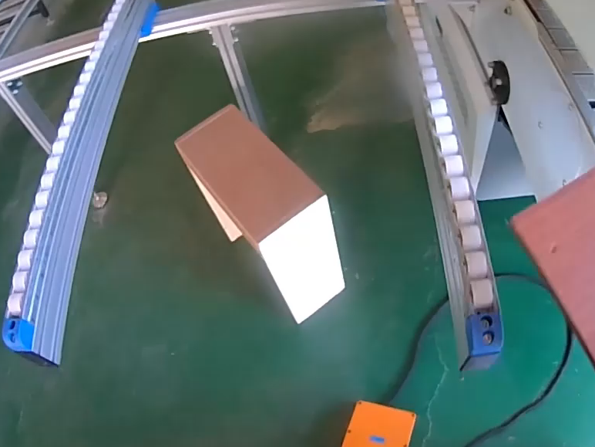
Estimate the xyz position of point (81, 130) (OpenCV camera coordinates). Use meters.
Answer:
(-0.430, -0.183, 0.858)

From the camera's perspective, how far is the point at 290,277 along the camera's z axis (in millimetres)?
1219

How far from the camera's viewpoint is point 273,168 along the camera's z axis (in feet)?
3.915

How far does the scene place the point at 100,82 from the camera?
0.939m

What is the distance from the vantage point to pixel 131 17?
1.098m

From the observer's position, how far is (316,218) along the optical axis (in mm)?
1130

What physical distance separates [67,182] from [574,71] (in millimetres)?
939

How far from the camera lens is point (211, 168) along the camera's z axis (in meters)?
1.246

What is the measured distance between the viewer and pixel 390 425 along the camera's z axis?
50.00 inches

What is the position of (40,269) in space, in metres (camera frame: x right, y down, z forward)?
(-0.423, 0.075, 0.694)

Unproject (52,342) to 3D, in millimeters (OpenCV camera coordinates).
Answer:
(-412, 198, 698)

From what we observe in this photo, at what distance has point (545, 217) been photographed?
46.5 centimetres

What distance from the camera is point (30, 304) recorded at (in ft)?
2.144
